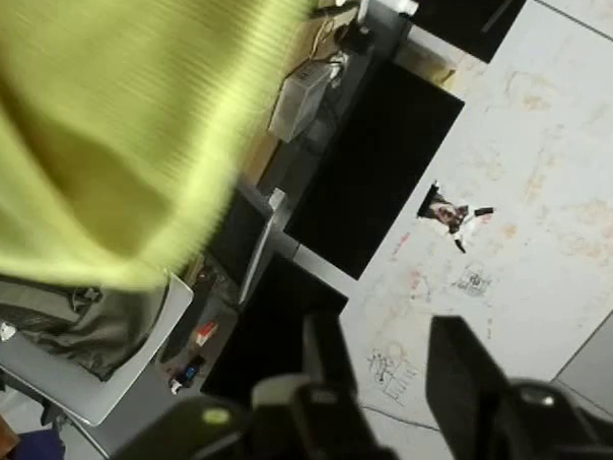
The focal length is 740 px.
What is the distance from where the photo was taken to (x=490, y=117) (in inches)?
113.52

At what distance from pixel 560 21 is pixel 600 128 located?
404 mm

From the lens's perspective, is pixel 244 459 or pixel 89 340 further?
pixel 89 340

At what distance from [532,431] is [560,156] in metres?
2.885

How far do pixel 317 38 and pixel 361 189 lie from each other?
66.7 centimetres

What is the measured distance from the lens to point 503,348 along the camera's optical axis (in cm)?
316.9

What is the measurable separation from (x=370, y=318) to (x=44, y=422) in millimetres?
1521

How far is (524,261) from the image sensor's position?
3.020 metres

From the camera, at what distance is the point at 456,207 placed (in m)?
3.047

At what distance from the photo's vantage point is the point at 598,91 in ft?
8.932

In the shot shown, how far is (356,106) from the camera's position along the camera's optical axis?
9.580 feet

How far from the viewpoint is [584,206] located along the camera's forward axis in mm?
2871

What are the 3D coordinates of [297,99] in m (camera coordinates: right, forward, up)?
(-0.034, 2.609, 0.454)

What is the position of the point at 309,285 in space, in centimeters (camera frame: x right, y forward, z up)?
(0.6, 316.8, -24.0)

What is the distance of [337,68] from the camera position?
2804mm

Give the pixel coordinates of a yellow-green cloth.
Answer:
(40, 94)

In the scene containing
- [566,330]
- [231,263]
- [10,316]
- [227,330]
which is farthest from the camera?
[227,330]

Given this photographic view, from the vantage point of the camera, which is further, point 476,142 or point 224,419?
point 476,142
